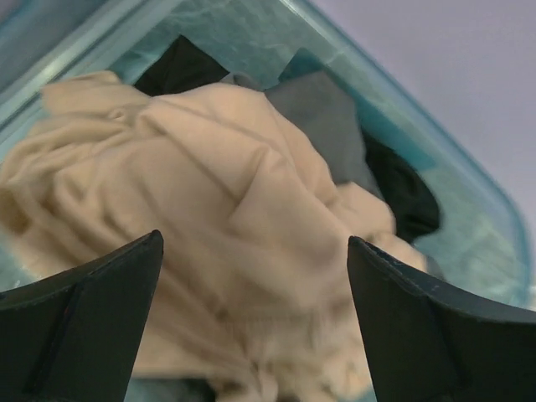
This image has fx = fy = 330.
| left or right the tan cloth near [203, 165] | left |
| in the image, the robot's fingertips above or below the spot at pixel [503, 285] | above |
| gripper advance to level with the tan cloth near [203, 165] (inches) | 1.6 |
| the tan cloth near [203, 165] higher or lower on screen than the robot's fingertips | higher |
